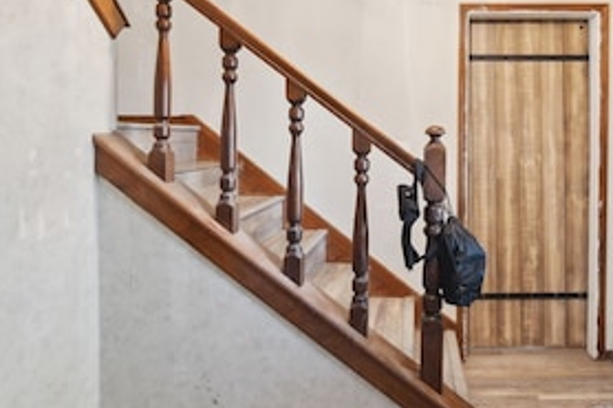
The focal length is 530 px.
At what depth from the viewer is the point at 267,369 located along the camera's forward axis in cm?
207

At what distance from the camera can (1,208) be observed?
5.56 ft

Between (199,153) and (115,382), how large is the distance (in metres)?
1.32

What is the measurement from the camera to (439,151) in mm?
1934

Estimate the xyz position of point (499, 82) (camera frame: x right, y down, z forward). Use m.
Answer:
(1.17, -0.73, 2.98)

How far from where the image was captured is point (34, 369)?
1.87 m

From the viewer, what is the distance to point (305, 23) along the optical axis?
3008 mm

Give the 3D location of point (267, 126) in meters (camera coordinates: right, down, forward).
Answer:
(-0.17, -0.45, 3.09)

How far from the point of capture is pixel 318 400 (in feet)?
6.73

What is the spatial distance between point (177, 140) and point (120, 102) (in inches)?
30.1

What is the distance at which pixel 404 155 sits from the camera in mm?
1946

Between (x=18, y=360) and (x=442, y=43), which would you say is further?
(x=442, y=43)

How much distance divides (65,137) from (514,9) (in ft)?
7.55

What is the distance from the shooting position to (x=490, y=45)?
2970mm

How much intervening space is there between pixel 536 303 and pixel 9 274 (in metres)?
2.62

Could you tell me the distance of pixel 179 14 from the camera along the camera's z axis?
3081 millimetres

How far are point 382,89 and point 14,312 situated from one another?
1.98 m

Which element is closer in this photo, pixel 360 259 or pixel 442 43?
pixel 360 259

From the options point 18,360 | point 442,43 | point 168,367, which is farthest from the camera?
point 442,43

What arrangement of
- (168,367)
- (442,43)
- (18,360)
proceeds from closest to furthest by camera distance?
(18,360) → (168,367) → (442,43)

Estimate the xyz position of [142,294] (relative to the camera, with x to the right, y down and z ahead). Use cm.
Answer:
(-54, 30, 212)

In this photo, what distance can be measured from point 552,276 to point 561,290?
3.8 inches

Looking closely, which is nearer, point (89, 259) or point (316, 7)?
point (89, 259)
